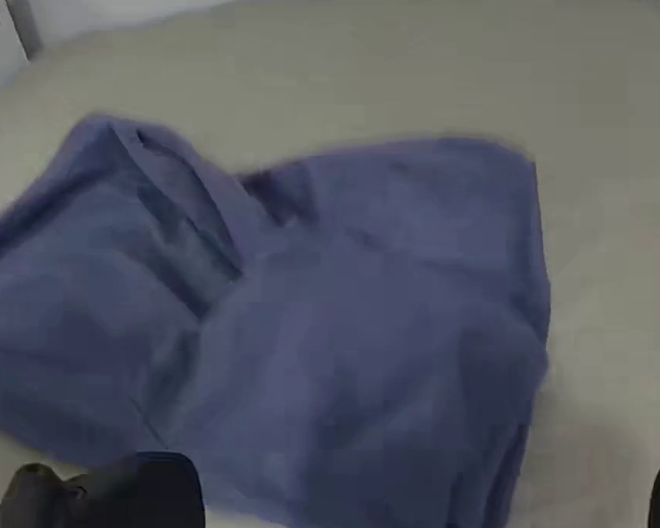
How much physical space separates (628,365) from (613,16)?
643 millimetres

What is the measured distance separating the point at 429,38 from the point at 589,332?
0.472 m

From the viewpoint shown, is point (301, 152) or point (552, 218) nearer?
point (552, 218)

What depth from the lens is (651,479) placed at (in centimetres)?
15.9

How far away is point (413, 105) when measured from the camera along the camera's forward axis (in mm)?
415

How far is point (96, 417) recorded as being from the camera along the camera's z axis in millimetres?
249

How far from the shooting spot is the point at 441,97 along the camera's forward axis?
0.417m

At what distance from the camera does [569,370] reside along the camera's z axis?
21.1cm

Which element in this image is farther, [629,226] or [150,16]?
[150,16]

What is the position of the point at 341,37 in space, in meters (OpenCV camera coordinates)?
(0.005, -0.333, 0.595)

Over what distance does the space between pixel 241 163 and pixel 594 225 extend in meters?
0.307

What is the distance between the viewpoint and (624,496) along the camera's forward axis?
15.9 centimetres

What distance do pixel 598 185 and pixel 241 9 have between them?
0.913 meters

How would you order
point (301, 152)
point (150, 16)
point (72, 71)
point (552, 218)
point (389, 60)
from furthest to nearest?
point (150, 16) → point (72, 71) → point (389, 60) → point (301, 152) → point (552, 218)

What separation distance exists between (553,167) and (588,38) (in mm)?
328

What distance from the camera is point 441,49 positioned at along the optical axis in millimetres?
504

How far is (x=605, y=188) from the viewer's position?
28.9cm

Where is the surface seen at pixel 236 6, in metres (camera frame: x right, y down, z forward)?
(-0.263, -0.631, 0.971)

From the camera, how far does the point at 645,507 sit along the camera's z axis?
151 millimetres

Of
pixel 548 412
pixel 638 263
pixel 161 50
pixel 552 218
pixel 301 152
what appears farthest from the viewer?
pixel 161 50

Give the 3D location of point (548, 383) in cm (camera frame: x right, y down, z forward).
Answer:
(11.5, 6.7, 21.0)

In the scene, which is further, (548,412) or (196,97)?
(196,97)

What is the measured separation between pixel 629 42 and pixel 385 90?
1.201 ft
